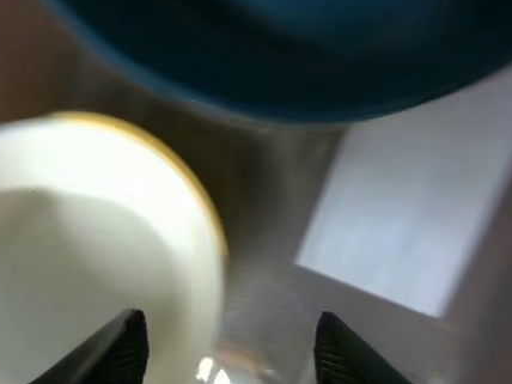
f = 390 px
How distant is the white rectangular label located at <434, 192> from the gripper fingertips?
Answer:
Something like 14 cm.
Along the gripper's pointing direction, would the teal bowl located at <327, 47> lie beyond a 4.9 cm advance? Return a boolean.
Answer:
True
Relative to the gripper, is the teal bowl located at <327, 47> on the left? Return a boolean.
Answer:
False
